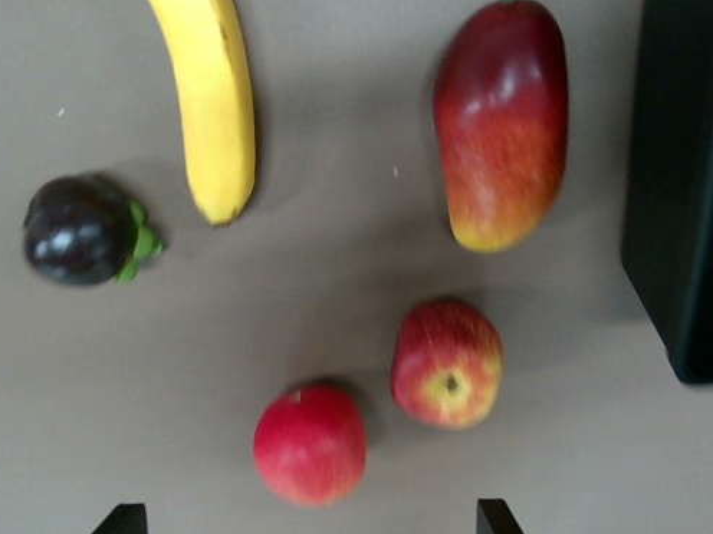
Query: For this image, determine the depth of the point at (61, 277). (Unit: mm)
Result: About 304 mm
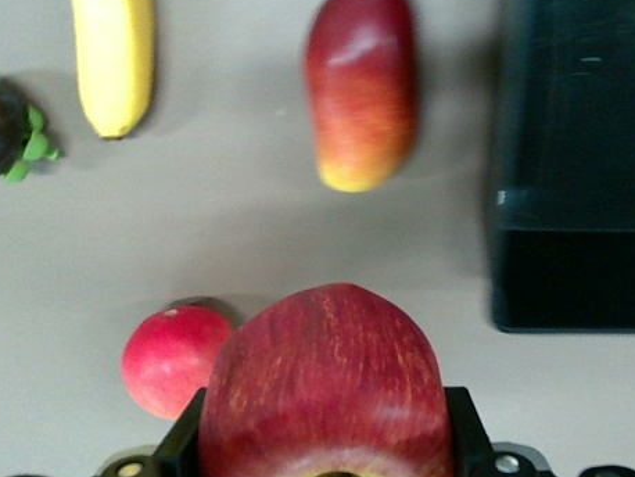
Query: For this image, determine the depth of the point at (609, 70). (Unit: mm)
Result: About 296 mm
